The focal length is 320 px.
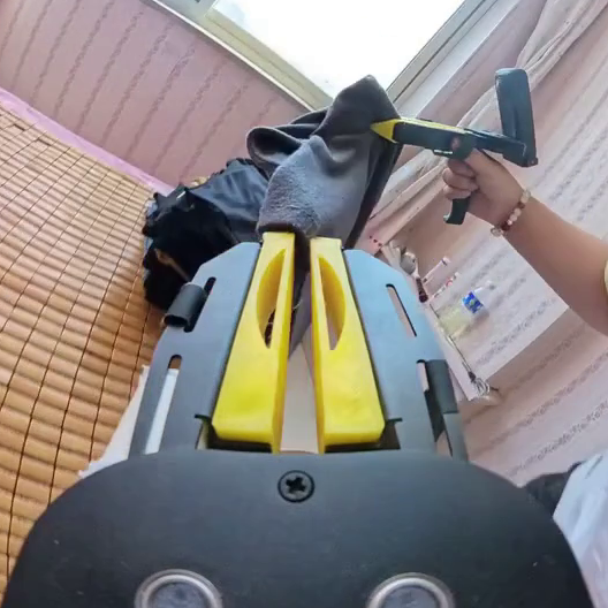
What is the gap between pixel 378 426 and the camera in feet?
0.224

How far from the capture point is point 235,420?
0.225ft

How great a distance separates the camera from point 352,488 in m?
0.053

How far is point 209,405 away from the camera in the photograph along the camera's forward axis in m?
0.070

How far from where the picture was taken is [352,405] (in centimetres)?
7.2

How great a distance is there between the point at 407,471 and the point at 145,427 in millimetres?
53

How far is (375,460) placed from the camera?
0.187 feet

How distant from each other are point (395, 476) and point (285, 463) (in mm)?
20

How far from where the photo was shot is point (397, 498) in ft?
0.169

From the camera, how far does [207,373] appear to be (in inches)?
2.96

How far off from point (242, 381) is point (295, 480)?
0.088 ft

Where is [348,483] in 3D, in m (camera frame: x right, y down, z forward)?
(0.007, 0.032, 0.054)

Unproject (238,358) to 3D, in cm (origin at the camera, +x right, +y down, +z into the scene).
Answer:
(-1.6, 1.4, 7.9)

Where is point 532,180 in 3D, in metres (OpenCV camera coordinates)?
(0.770, -0.374, 0.871)

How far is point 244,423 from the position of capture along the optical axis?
6.8cm
